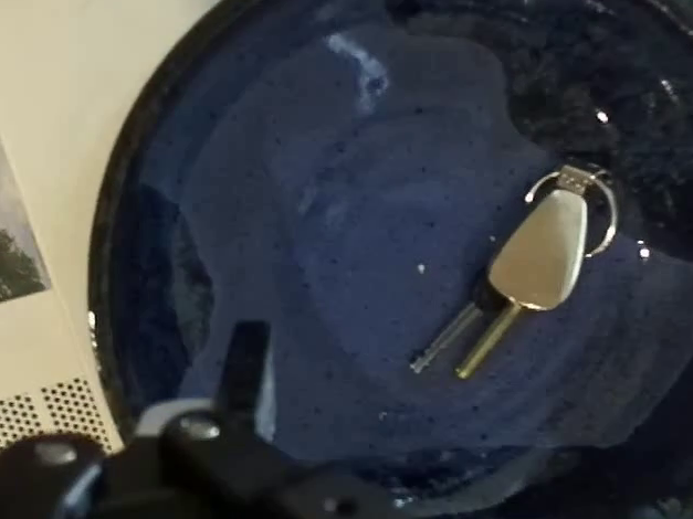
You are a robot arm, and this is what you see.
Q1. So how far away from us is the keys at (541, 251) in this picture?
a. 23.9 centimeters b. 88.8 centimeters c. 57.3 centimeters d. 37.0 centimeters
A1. a.

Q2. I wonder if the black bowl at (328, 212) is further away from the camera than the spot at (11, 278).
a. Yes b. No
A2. b.

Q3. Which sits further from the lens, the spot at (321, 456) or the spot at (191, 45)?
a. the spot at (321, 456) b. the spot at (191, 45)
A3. a.

